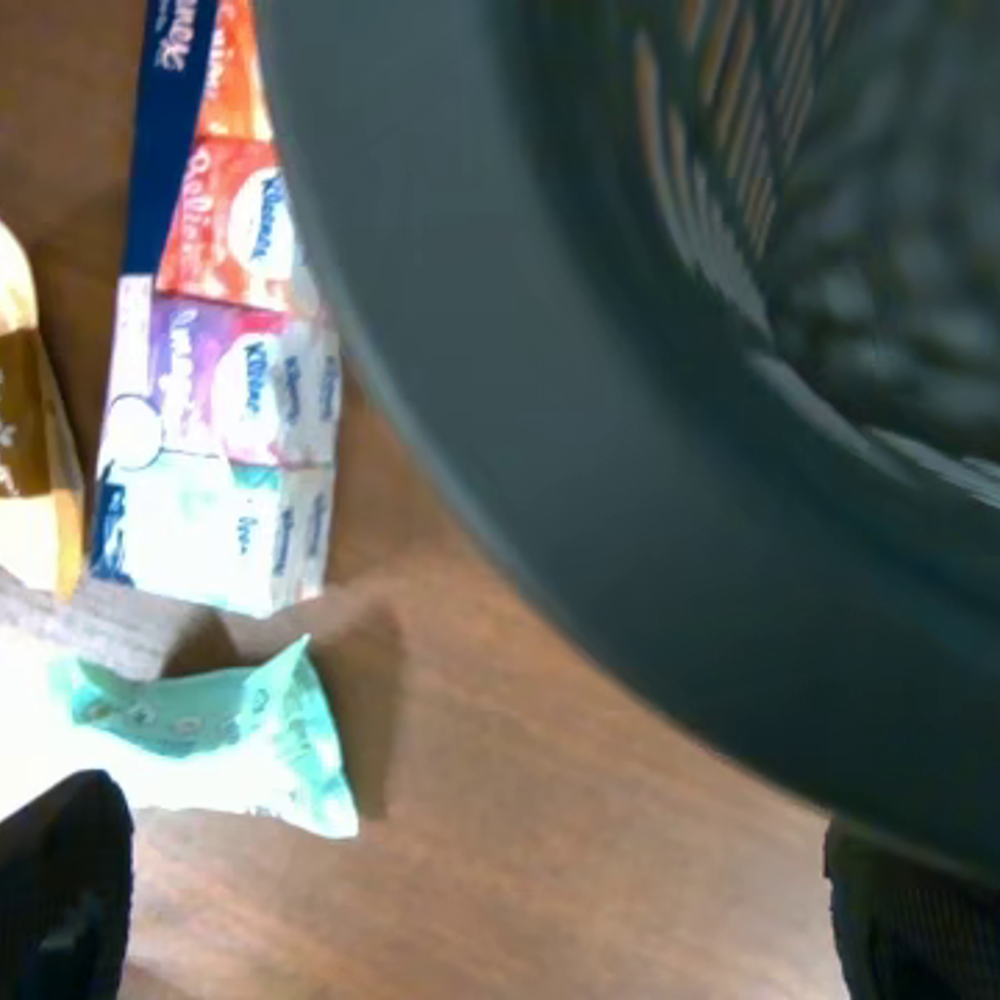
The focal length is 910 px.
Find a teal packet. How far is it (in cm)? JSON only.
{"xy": [212, 740], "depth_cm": 33.4}
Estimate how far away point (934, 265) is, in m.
0.283
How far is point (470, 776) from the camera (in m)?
0.359
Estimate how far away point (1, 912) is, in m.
0.070
